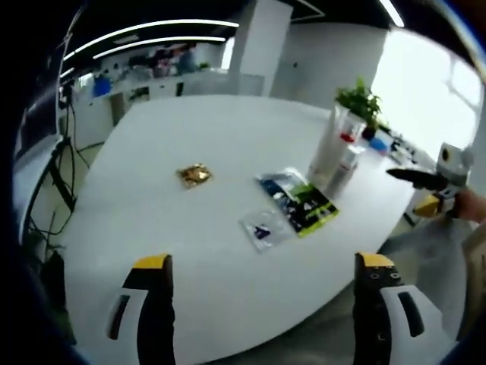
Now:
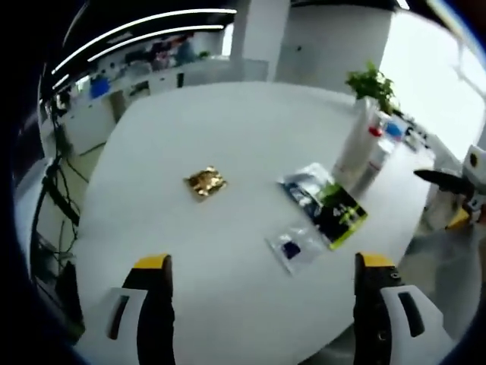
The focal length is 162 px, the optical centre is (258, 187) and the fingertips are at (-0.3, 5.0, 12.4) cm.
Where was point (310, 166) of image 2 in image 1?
[288, 169]
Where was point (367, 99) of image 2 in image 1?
[336, 108]
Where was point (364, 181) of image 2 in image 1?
[336, 181]
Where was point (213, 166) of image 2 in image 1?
[202, 163]
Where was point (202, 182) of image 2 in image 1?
[192, 174]
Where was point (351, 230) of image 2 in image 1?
[321, 222]
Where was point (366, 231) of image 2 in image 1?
[336, 225]
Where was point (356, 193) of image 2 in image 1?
[330, 193]
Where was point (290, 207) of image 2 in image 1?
[265, 199]
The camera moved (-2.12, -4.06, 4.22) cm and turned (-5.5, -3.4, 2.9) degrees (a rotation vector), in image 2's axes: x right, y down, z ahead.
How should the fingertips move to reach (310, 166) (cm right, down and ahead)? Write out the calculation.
Match in image 1: (288, 169)
Lens distortion: small
Without the rotation = (288, 169) rotated by (5.5, 3.4, -2.9) degrees = (297, 151)
Disparity in y = 151 − 166 = -15 px
Pixels from centre = 151 − 187 = -36 px
Depth = (focal length × move down − pixels from centre × move ahead) / disparity = (162 × (-4.06) − (-36) × 4.22) / (-15) = (-657.72 − (-151.92)) / (-15) = -505.8 / (-15) = 33.7 cm
Right of the camera ≈ 11.4 cm
Down from the camera ≈ -4.4 cm
Offset = (right, down, depth) − fingertips = (11.4, -4.4, 33.7) − (-0.3, 5.0, 12.4) = (11.7, -9.4, 21.3) cm
Between the fingers? no
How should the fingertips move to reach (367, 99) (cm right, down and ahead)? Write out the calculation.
Match in image 1: (336, 108)
Lens distortion: too large to triangulate
Estimated depth ≈ 18.4 cm
Right of the camera ≈ 17.4 cm
Down from the camera ≈ -13.8 cm
Offset = (right, down, depth) − fingertips = (17.4, -13.8, 18.4) − (-0.3, 5.0, 12.4) = (17.7, -18.8, 6.0) cm
Between the fingers? no
